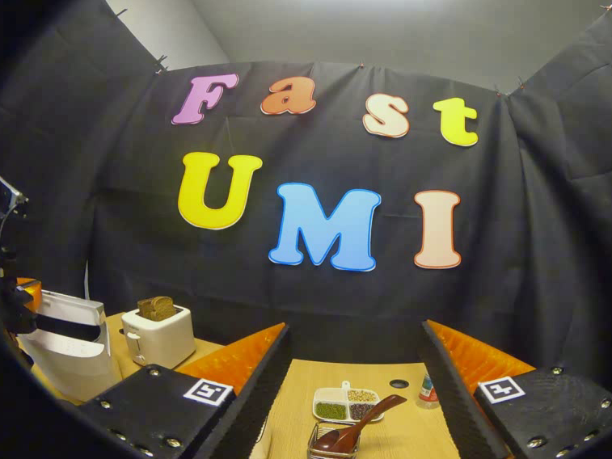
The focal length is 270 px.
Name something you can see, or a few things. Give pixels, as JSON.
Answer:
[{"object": "brown wooden spoon", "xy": [350, 435]}]

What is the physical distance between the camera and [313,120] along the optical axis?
90.2cm

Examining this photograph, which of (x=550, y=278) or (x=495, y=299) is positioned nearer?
(x=550, y=278)

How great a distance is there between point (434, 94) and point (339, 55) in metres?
1.26

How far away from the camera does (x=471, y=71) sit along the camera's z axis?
4.481 ft

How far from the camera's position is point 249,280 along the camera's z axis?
83.2cm

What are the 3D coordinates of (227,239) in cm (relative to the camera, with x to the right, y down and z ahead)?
(-26.7, 4.0, 85.4)

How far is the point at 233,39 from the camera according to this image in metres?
1.63

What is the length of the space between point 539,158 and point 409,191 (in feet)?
1.73

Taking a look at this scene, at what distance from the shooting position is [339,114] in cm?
89.8

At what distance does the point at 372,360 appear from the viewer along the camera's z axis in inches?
29.59

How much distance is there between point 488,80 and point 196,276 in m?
2.45

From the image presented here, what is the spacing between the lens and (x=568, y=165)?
1.488 feet

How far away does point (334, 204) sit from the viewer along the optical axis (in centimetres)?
84.1

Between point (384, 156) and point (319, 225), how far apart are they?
0.36 meters

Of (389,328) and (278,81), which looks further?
(278,81)

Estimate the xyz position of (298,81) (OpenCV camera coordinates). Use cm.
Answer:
(-6.1, -71.5, 95.3)

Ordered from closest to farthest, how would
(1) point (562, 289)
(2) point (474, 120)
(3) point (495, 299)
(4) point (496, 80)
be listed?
(1) point (562, 289) → (3) point (495, 299) → (2) point (474, 120) → (4) point (496, 80)
